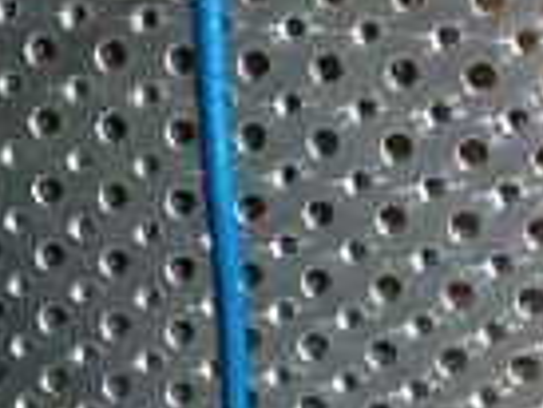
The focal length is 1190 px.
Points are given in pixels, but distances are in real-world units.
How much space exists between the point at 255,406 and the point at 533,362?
0.277 feet

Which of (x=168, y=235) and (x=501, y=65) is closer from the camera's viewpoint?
(x=501, y=65)

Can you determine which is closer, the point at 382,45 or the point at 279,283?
the point at 382,45

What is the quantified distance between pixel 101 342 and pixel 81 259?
26 millimetres

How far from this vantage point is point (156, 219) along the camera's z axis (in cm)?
34.2

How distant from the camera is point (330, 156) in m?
0.328

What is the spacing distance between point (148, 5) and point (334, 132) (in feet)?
0.197

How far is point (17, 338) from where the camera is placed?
1.186 feet

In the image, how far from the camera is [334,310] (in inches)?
13.35

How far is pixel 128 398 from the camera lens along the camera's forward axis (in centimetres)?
35.9

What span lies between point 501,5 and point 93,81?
11.1cm

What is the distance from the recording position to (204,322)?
34.8 cm

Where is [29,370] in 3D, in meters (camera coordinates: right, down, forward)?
(-0.075, 0.051, 0.363)

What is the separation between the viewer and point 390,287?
1.117ft

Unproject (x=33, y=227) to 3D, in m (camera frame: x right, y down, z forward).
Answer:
(-0.070, 0.007, 0.350)

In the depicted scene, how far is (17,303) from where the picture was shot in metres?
0.358

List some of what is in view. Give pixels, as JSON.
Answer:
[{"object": "blue cable", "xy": [216, 219]}]
